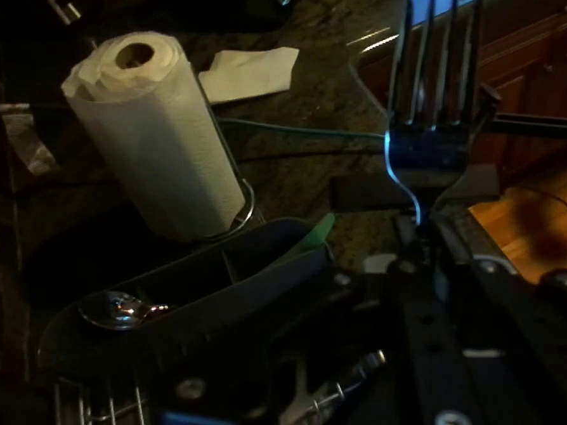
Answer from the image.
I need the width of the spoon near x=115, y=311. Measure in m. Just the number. 0.037
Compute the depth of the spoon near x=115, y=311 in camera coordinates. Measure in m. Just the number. 0.457
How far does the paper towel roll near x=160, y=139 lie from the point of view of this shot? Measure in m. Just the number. 0.514
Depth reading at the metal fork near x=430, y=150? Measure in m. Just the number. 0.151
